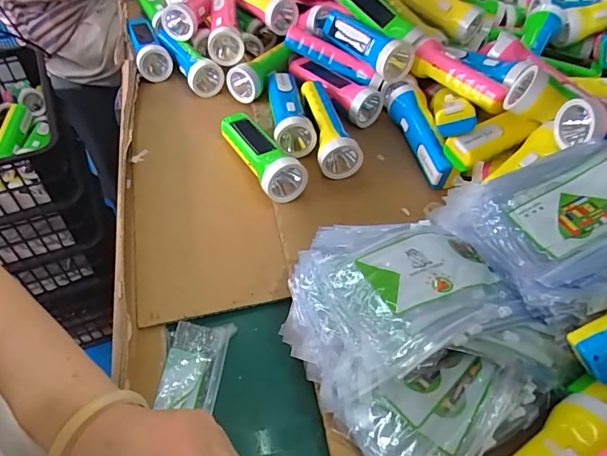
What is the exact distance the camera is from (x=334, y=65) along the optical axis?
669mm

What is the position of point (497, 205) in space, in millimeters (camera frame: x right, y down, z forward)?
(180, -21, 416)

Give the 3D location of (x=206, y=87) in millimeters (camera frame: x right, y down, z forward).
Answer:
(-149, -216, 667)

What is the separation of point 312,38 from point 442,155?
0.283 metres

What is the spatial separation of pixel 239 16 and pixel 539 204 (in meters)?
0.593

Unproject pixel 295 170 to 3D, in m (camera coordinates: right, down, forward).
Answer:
(-0.010, -0.067, 0.509)

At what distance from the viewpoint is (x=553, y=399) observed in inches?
14.40

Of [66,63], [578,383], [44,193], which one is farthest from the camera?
[66,63]

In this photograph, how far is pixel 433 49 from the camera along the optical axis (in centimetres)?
60.5

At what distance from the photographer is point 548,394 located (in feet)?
1.192

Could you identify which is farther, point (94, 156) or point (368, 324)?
point (94, 156)

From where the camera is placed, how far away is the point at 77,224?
2.908 ft

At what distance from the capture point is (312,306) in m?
0.389

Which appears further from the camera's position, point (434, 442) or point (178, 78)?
point (178, 78)

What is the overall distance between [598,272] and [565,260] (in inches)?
0.92

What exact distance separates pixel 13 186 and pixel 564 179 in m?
0.840

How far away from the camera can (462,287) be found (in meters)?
0.367

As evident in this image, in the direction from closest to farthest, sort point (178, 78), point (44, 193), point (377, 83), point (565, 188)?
point (565, 188) < point (377, 83) < point (178, 78) < point (44, 193)

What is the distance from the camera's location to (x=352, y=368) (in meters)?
0.345

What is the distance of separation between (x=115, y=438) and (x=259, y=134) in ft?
1.357

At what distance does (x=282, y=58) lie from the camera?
2.305 feet

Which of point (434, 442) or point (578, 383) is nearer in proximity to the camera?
point (434, 442)

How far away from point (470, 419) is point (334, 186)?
1.027ft
